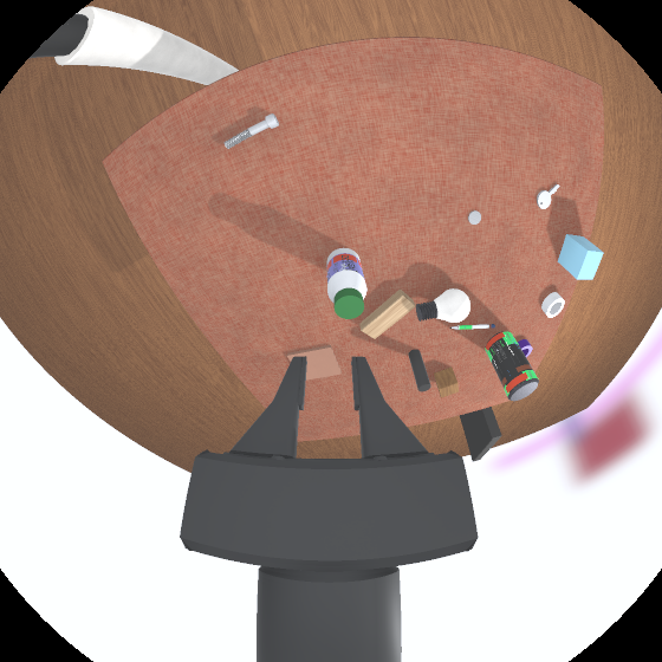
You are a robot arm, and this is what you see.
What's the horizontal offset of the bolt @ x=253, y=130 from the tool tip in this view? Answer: Left: 0.075 meters.
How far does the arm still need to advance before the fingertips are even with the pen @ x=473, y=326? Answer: 0.204 meters.
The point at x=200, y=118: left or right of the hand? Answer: Left.
